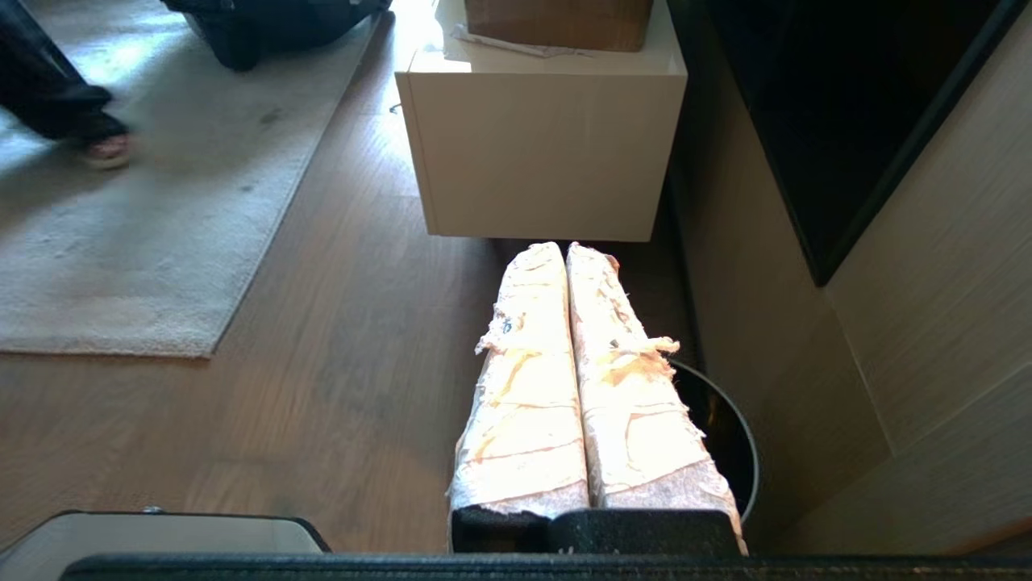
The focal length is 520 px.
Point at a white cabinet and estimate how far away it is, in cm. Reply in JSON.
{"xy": [545, 148], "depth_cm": 76.2}
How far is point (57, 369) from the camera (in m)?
0.877
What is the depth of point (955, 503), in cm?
29.8
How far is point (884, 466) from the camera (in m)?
0.362
